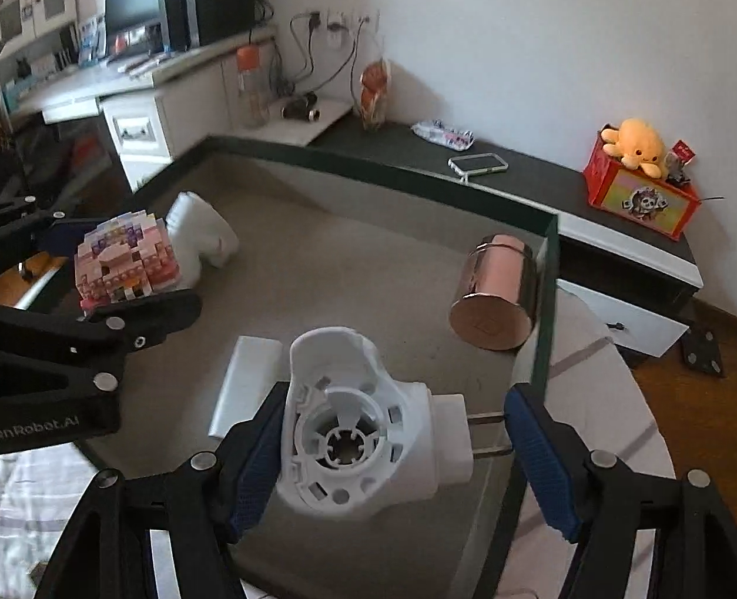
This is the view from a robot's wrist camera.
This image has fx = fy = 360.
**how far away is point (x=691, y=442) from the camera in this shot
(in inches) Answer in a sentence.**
The estimated depth of point (x=691, y=442) from the camera is 29.8 inches.

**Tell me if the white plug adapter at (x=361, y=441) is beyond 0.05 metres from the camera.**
yes

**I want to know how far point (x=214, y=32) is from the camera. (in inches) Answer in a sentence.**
From the viewpoint of this photo, point (x=214, y=32) is 30.1 inches away.

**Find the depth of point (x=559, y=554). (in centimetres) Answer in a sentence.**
Measured from the camera, point (x=559, y=554) is 12.4 centimetres away.

